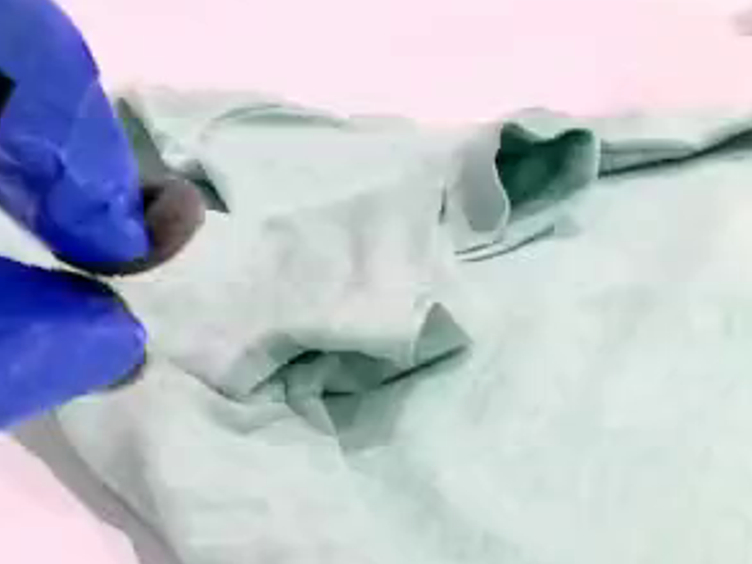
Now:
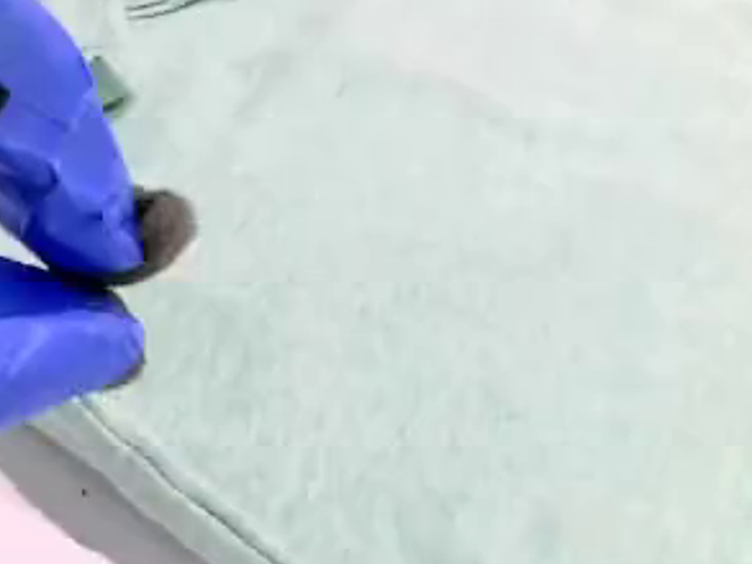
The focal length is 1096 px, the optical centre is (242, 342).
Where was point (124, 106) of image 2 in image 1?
[462, 355]
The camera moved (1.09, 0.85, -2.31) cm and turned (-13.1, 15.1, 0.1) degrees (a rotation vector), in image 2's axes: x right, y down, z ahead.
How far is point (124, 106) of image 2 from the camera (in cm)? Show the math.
In image 1: (462, 355)
Lens distortion: too large to triangulate
Estimated depth ≈ 23.3 cm
